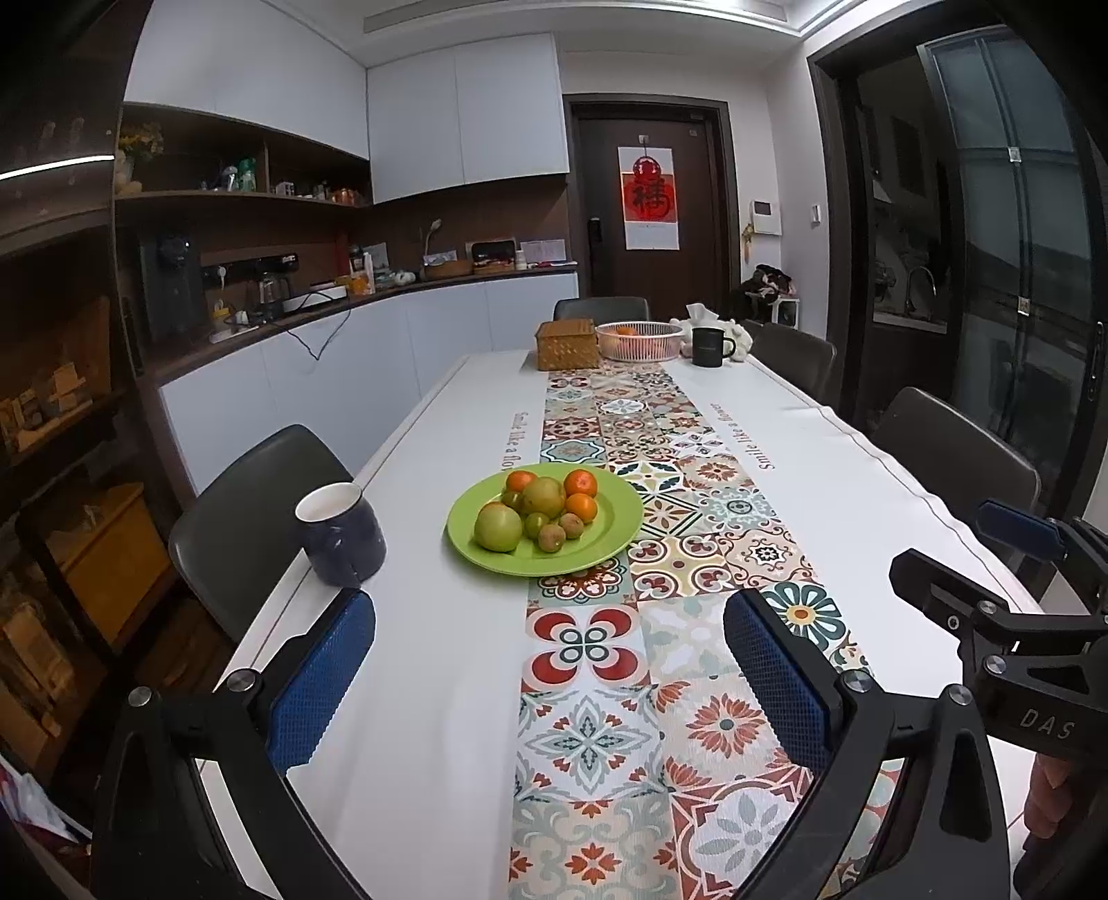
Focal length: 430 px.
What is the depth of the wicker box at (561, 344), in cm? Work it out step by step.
Real size ≈ 15.1 cm
Opposite edges: (537, 346), (596, 342)
Size in pixels = √((596 - 537)² + (346 - 342)²) = 59 px
Distance = focal length × real size / size in pixels = 430 × 15.1 / 59 = 110.1 cm
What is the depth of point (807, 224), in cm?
165.8
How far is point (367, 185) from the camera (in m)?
1.804
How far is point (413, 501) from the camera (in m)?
0.557
